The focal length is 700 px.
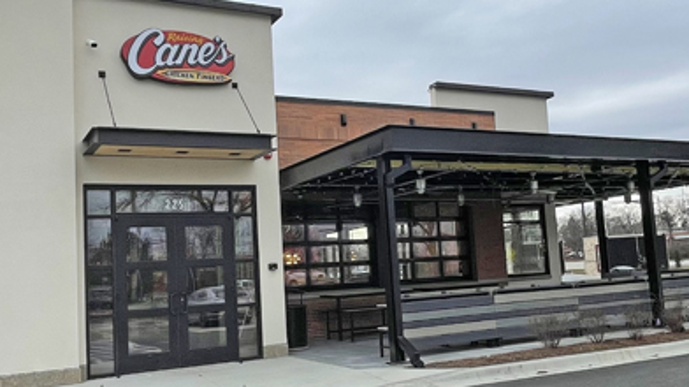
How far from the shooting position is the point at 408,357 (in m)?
11.3

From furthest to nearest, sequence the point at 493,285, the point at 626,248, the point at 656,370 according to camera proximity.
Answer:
the point at 626,248, the point at 493,285, the point at 656,370

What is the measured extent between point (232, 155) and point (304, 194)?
3.49 metres

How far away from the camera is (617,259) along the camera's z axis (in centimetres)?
2795

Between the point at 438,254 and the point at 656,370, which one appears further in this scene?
the point at 438,254

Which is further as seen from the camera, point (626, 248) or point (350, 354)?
point (626, 248)

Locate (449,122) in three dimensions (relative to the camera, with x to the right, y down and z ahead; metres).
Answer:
(2.82, -1.91, 18.78)

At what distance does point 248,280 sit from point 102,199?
2.94m

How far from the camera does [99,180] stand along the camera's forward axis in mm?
12230

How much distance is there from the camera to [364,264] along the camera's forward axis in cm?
1784

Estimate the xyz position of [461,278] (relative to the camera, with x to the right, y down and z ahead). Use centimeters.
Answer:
(319, 232, 1904)

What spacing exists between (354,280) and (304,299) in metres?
1.93

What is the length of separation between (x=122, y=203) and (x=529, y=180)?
939cm

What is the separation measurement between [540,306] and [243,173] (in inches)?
244

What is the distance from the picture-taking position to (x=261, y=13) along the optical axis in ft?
45.9

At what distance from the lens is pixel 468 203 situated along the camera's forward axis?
1901 centimetres

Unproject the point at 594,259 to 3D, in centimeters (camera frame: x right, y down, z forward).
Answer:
(1958, 515, 5413)

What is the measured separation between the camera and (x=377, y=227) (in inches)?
715

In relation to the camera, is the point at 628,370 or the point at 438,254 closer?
the point at 628,370

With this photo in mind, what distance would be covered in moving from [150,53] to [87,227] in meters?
3.32

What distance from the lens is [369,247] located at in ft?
59.0

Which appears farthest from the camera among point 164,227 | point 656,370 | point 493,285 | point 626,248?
point 626,248

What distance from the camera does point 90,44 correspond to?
41.0 ft
